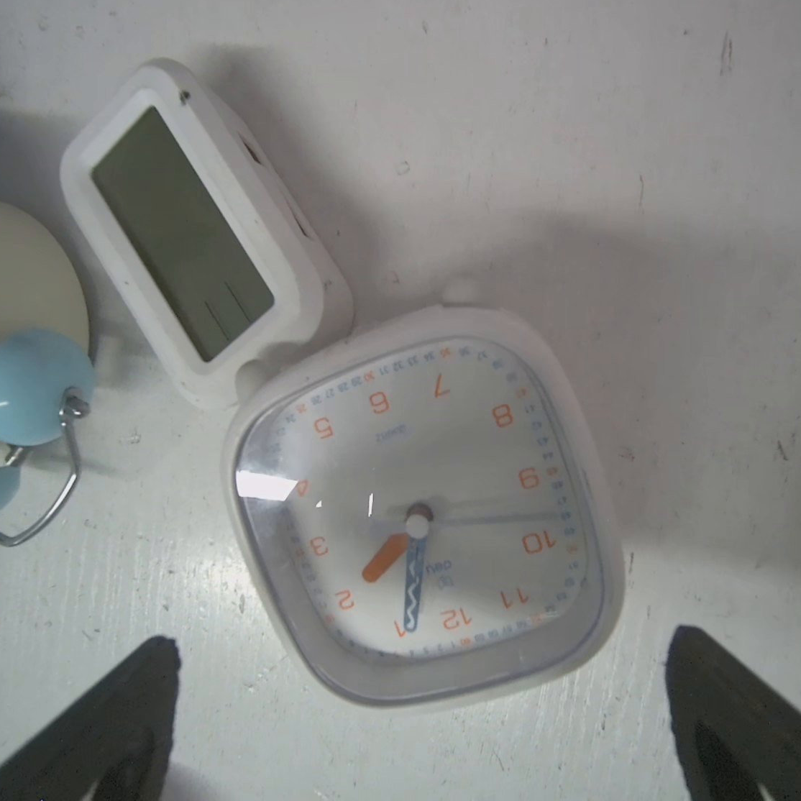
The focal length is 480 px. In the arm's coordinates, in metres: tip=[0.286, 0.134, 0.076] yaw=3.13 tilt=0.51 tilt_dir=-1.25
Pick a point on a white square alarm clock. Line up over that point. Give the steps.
White square alarm clock: pixel (420, 515)
Going straight down, the gripper lands at: (400, 589)
Gap right in the picture ≈ 0.006 m
Gap up in the picture ≈ 0.019 m
Picture right, in the arm's axes = (cos(yaw), sin(yaw)) = (cos(3.13), sin(3.13)) = (-1.000, 0.012)
Picture up, in the arm's axes = (-sin(yaw), cos(yaw)) = (-0.012, -1.000)
Move = gap right * picture right + gap up * picture up = 0.006 * (-1.000, 0.012) + 0.019 * (-0.012, -1.000) = (-0.006, -0.019) m
Goal = tip + move = (0.286, 0.134) + (-0.006, -0.019) = (0.280, 0.115) m
Distance to move = sqrt((-0.006)^2 + (-0.019)^2) = 0.01992 m
Lined up already (within 0.02 m)? 0.01992 < 0.02, so yes
